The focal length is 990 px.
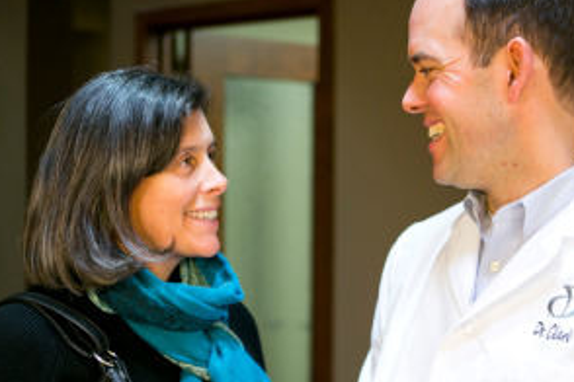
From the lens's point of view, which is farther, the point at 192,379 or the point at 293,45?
the point at 293,45

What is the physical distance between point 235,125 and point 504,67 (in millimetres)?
3646

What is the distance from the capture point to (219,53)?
466 centimetres

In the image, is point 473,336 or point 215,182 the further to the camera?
point 215,182

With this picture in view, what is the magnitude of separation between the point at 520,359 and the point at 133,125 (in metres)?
0.66

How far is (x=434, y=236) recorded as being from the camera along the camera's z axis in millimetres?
1516

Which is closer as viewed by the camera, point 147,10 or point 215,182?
point 215,182

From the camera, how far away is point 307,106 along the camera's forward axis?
4.90m

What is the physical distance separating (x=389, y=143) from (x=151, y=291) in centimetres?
230

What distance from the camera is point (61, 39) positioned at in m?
6.52

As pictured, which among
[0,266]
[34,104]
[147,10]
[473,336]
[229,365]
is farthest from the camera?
[34,104]

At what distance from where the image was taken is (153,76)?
5.13 ft

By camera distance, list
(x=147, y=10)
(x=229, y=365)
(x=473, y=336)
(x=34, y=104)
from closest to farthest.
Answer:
(x=473, y=336) < (x=229, y=365) < (x=147, y=10) < (x=34, y=104)

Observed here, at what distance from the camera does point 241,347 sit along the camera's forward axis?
164cm

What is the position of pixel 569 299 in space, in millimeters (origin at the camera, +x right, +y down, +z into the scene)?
(351, 134, 1203)

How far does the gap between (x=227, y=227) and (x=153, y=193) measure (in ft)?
11.3

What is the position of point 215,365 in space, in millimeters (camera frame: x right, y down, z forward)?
(-110, 270, 1517)

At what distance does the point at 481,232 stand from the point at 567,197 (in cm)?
15

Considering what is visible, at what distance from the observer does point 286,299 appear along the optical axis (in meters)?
4.81

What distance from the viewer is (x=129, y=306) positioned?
1448mm

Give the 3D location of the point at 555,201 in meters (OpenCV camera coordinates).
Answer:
(0.37, 0.01, 1.33)

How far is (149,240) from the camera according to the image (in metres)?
1.51

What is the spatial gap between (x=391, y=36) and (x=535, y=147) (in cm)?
238
